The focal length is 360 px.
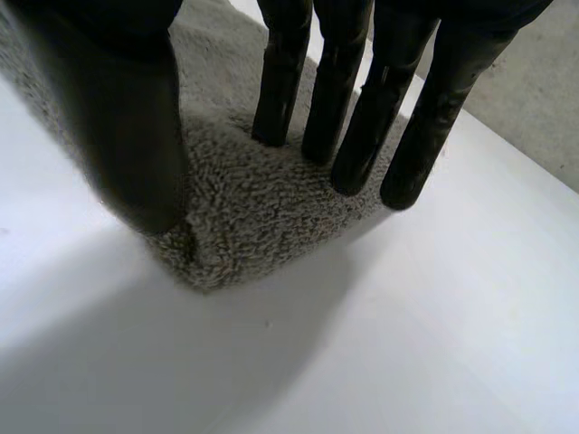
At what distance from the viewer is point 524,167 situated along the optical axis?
530 millimetres

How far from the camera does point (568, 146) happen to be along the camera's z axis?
553 mm

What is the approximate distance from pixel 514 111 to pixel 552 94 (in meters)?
0.053

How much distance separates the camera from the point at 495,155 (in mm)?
511

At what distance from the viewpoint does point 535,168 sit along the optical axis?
0.552 metres

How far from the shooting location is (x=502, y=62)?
56.7 centimetres

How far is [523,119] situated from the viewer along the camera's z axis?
1.886 ft

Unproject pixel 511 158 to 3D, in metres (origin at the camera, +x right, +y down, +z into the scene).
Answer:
(0.339, -0.083, 0.532)

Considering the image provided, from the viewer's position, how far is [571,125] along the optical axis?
1.778 feet

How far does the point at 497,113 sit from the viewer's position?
23.38 inches

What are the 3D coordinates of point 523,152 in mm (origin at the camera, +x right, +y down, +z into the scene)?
(395, -103, 589)

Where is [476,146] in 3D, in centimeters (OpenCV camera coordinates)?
(26.9, -9.5, 50.1)

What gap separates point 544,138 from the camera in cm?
56.7
